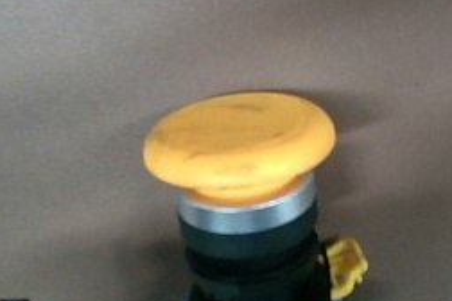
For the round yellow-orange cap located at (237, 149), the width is 3.7 cm.
